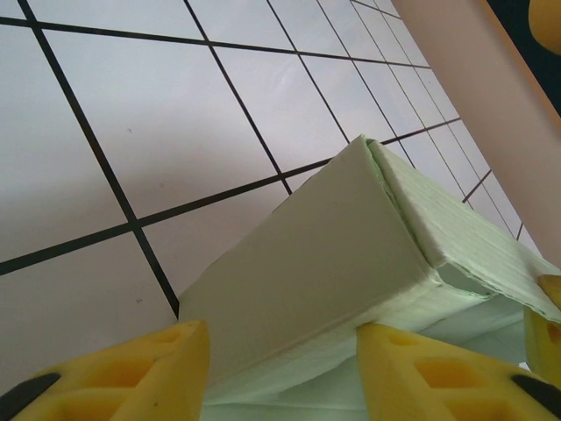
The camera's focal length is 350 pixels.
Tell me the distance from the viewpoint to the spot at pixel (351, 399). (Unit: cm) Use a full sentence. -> The camera's distance to the spot at pixel (351, 399) comes out to 17.6 centimetres.
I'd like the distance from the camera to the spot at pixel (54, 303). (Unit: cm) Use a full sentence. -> The spot at pixel (54, 303) appears at a camera distance of 11.5 centimetres.
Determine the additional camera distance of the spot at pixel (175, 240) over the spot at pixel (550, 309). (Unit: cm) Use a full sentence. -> Along the optical axis, the spot at pixel (175, 240) is offset behind the spot at pixel (550, 309) by 4.8 centimetres.
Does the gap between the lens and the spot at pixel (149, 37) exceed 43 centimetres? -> No.
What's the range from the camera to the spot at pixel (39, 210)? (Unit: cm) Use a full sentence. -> Measured from the camera, the spot at pixel (39, 210) is 12.3 centimetres away.
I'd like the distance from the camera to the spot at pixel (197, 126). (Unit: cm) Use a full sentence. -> From the look of it, the spot at pixel (197, 126) is 18.9 centimetres from the camera.
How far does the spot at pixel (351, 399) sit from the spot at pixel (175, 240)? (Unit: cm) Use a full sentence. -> The distance from the spot at pixel (175, 240) to the spot at pixel (351, 399) is 12.0 centimetres.
